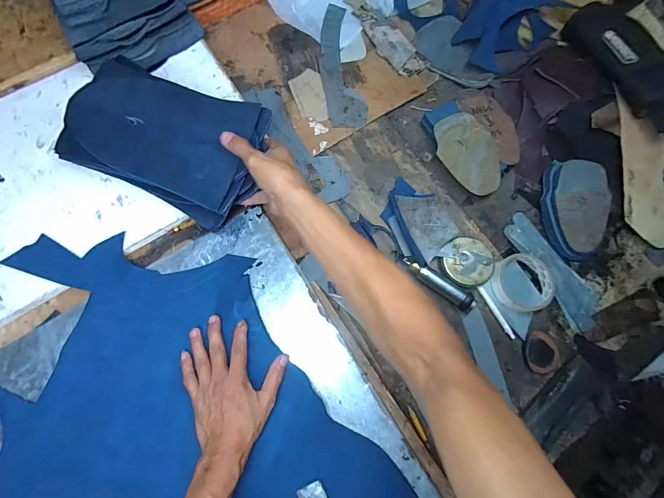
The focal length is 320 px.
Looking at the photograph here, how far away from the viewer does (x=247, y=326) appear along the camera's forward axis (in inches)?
17.54

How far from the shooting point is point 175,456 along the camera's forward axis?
418 mm

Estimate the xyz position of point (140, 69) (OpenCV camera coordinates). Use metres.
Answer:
(-0.303, -0.285, 0.512)

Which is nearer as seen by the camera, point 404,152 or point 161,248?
point 161,248

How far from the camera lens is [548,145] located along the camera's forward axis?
56.1 centimetres

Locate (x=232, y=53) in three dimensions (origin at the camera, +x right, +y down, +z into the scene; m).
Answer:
(-0.181, -0.355, 0.588)

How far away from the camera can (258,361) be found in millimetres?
432

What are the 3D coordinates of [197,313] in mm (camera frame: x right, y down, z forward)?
(-192, 92, 462)

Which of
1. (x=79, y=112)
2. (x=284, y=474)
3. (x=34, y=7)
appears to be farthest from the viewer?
(x=34, y=7)

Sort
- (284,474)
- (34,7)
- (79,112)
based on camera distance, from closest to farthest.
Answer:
(284,474) → (79,112) → (34,7)

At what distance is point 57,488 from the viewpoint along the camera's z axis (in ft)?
1.30

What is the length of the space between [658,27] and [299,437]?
0.94 meters

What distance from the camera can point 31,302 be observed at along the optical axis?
1.484ft

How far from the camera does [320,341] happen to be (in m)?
0.45

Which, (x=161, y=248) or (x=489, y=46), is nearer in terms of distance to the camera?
(x=161, y=248)

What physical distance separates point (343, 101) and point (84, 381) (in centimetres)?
57.6

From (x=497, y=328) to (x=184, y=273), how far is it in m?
0.47

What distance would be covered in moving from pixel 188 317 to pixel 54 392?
18.7 centimetres

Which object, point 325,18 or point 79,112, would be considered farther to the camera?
point 325,18

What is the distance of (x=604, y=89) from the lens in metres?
0.53

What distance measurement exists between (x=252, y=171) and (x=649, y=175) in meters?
0.65

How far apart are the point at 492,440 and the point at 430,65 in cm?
61.5

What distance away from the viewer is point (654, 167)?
1.772ft
